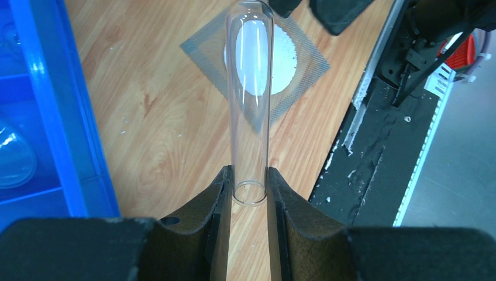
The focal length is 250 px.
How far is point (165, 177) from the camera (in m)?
0.255
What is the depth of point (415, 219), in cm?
32.7
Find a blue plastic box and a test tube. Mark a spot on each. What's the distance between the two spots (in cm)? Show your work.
Blue plastic box: at (45, 105), depth ≈ 15.6 cm
Test tube: at (250, 17), depth ≈ 10.8 cm
Difference across the image ≈ 13.2 cm
Depth difference = 15.6 − 10.8 = 4.8 cm
Total distance = √(difference across the image² + depth difference²) = √(13.2² + 4.8²) = 14.0 cm
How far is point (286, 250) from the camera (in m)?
0.075
